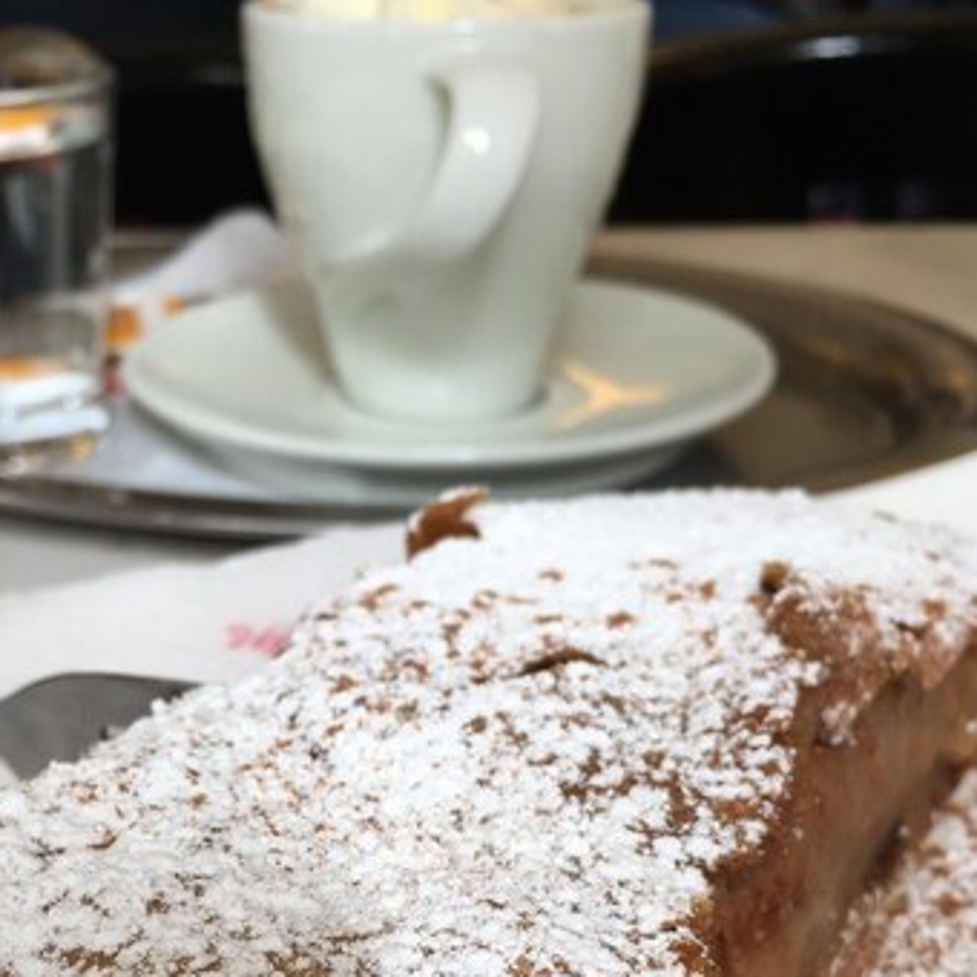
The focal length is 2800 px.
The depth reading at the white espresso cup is 0.558 metres.
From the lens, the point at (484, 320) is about 0.590 metres away.
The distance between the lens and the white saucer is 0.565 metres.
